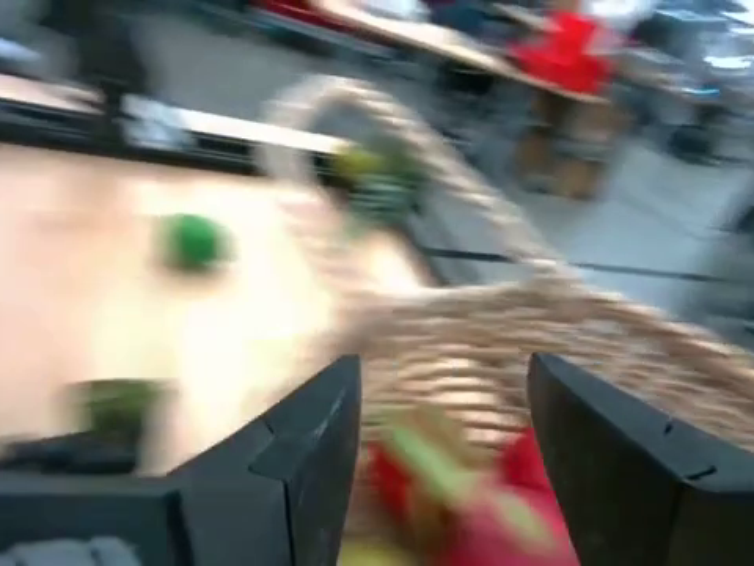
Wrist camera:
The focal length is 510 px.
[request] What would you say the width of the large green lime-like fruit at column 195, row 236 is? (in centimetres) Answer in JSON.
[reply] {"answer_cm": 5.6}
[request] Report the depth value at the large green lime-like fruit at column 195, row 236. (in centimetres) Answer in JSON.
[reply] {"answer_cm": 48.2}
